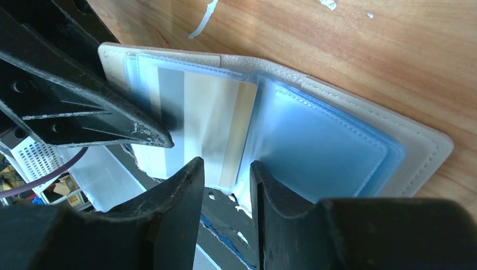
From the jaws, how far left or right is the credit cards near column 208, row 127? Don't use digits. left: one centimetre
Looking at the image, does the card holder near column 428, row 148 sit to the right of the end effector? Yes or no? yes
